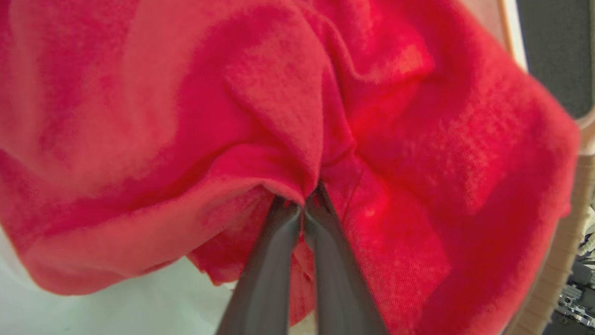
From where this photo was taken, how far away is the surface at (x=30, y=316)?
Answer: ~3.7 inches.
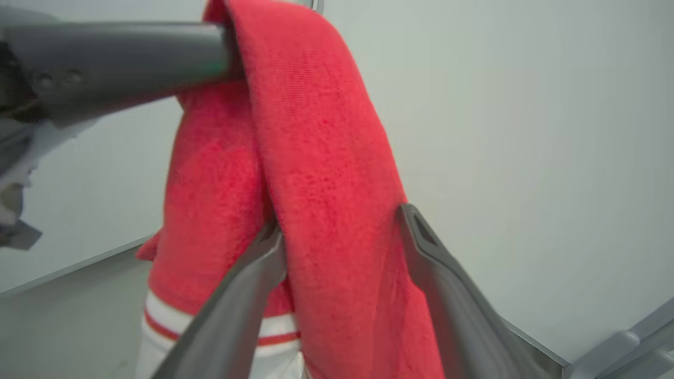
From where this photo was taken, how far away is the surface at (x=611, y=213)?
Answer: ~17.6 inches.
